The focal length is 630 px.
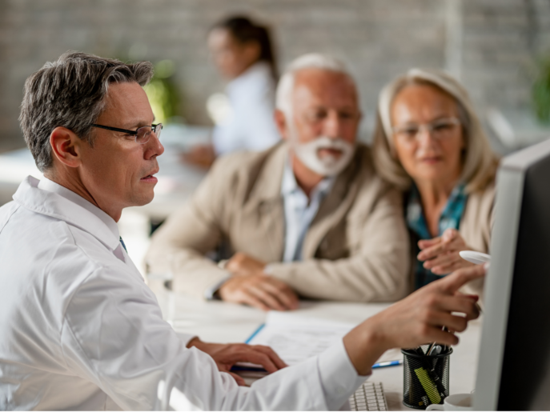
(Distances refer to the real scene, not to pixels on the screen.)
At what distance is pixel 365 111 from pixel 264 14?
1.18m

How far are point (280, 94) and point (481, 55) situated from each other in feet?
7.04

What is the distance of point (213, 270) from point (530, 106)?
9.09 ft

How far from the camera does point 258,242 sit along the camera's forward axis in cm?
206

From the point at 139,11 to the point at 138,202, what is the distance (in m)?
4.85

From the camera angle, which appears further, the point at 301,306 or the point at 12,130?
the point at 12,130

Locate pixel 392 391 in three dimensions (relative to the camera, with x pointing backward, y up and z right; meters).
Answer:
(-1.18, -0.34, 0.22)

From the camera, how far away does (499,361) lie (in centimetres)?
70

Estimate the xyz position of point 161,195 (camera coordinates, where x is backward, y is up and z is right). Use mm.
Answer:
(-2968, 49, -532)

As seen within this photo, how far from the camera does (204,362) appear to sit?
0.90 m

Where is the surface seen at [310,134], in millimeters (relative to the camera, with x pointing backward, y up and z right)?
(-2051, 230, 114)

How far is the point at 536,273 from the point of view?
695mm

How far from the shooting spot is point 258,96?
3824 mm

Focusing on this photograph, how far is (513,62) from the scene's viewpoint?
3.81m

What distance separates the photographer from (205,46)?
5491 millimetres

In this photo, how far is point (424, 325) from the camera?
821 millimetres

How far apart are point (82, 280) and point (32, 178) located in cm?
29

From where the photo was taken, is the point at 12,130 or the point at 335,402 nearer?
the point at 335,402

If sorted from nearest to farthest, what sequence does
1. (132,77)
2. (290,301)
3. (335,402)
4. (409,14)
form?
(335,402) < (132,77) < (290,301) < (409,14)

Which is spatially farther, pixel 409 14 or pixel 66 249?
pixel 409 14

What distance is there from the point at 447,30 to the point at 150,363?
4.86 m

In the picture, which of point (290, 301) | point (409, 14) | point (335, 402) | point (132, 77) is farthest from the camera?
point (409, 14)

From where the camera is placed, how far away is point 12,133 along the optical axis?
5.85 meters
